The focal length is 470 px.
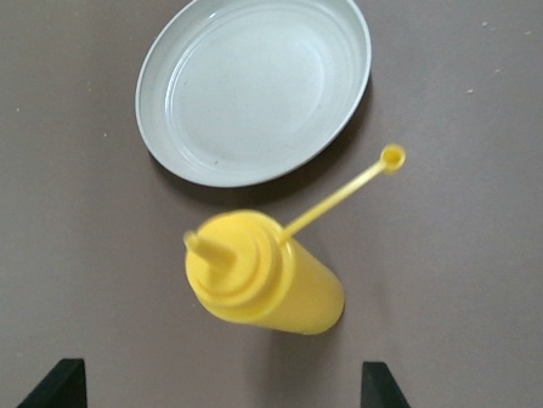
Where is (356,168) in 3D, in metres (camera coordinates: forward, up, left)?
(0.346, 0.026, -0.062)

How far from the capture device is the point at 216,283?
0.185 meters

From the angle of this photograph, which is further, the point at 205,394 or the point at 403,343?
the point at 205,394

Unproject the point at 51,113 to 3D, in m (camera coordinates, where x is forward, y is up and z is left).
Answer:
(0.460, 0.090, 0.219)

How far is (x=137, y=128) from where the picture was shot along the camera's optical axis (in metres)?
0.421

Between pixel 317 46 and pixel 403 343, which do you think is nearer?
pixel 403 343

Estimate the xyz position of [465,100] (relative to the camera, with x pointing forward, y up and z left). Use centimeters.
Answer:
(33.9, 7.4, -13.9)

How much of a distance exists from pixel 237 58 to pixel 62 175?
7.61 inches

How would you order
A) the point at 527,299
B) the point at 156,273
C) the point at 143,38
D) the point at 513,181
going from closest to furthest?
1. the point at 527,299
2. the point at 513,181
3. the point at 156,273
4. the point at 143,38

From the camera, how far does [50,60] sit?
48.7 centimetres

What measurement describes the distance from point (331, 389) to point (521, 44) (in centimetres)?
27.6

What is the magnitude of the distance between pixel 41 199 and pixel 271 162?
0.743 ft

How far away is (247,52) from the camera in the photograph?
40.4cm

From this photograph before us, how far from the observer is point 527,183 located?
0.308 meters

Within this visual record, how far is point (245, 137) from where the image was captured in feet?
1.231

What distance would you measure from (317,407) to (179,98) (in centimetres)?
27.0

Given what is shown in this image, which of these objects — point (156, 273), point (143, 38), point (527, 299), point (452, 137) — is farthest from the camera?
point (143, 38)

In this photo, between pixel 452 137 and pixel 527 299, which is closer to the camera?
pixel 527 299

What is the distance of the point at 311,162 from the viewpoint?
14.12 inches

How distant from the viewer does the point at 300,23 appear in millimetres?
394

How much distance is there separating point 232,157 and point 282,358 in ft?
0.512

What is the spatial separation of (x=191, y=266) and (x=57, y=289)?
249mm

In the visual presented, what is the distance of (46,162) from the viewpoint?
1.445 ft
